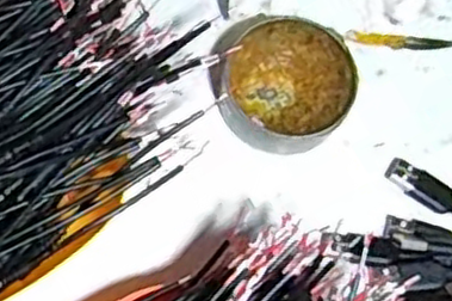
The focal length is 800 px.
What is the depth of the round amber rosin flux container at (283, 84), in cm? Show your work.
Edge pixels: (210, 83), (358, 83)
Physical size ~ 7.5 cm
Apparent size = 358 - 210 = 148 px
Distance from the camera = focal length * physical size / apparent size = 800 * 7.5 / 148 = 40.5 cm
